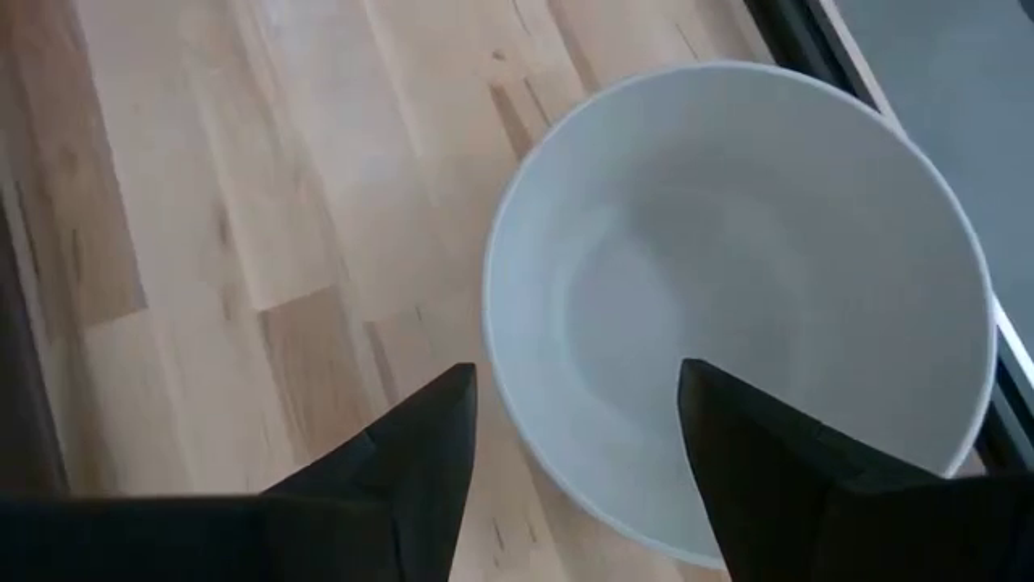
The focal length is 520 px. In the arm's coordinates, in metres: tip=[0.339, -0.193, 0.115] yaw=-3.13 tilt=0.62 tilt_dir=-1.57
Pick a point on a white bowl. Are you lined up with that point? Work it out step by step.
White bowl: pixel (760, 291)
Where the gripper would land if it went straight down: (552, 402)
Offset right in the image: about 0.098 m
Offset up in the image: about 0.052 m
Image right, in the arm's axes = (cos(yaw), sin(yaw)) = (cos(-3.13), sin(-3.13)) = (-1.000, -0.012)
Image up, in the arm's axes = (-sin(yaw), cos(yaw)) = (0.012, -1.000)
Move = offset right * image right + offset up * image up = 0.098 * (-1.000, -0.012) + 0.052 * (0.012, -1.000) = (-0.097, -0.053) m
Target = tip + move = (0.339, -0.193) + (-0.097, -0.053) = (0.242, -0.246) m
Distance to move = sqrt((-0.097)^2 + (-0.053)^2) = 0.111 m
Lined up (within 0.02 m)? 0.111 >= 0.02, so no
